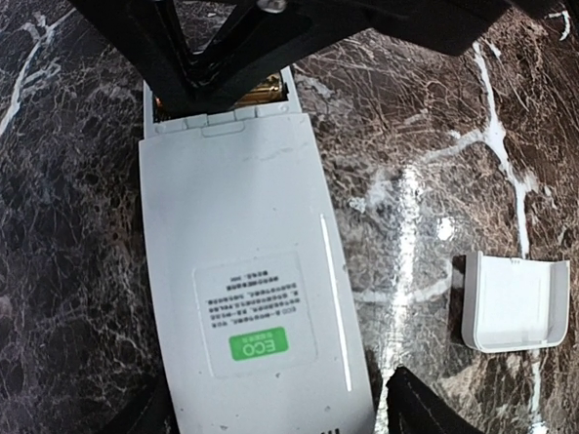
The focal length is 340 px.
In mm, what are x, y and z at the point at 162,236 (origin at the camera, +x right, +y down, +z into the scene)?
(-35, 5, 88)

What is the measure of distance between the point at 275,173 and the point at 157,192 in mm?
35

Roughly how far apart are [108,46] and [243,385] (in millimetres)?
142

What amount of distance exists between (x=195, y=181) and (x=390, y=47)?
104 mm

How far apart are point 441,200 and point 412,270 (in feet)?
0.097

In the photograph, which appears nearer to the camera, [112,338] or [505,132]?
[112,338]

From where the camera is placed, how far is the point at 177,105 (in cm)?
9.3

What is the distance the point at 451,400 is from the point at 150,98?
0.502 feet

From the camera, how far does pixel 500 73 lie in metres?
0.137

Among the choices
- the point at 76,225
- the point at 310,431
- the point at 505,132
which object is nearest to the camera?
the point at 310,431

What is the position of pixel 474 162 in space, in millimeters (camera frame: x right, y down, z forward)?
(77, -22, 124)

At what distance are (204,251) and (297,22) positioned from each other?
2.42 inches

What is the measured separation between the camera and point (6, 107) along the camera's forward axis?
10.8 cm

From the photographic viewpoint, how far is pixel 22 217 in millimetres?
100

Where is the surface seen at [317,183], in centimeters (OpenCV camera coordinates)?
(0.8, -0.9, 9.6)

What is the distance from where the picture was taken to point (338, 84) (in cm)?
12.4

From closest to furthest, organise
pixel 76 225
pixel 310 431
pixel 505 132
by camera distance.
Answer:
pixel 310 431
pixel 76 225
pixel 505 132

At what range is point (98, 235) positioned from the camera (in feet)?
0.337

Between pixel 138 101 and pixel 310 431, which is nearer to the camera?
pixel 310 431

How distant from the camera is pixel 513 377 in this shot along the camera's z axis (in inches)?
4.21

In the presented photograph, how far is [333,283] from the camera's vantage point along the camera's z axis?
90mm

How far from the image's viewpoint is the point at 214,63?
0.306ft
